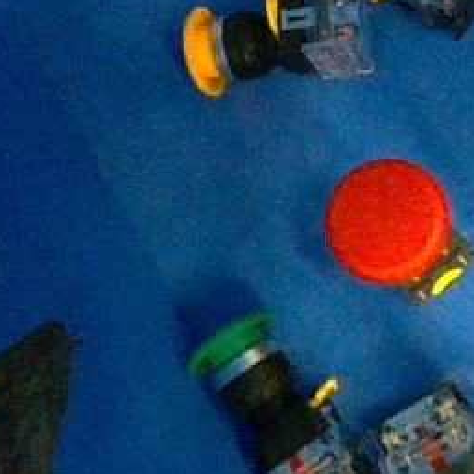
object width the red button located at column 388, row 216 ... 36 mm
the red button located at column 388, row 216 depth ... 211 mm
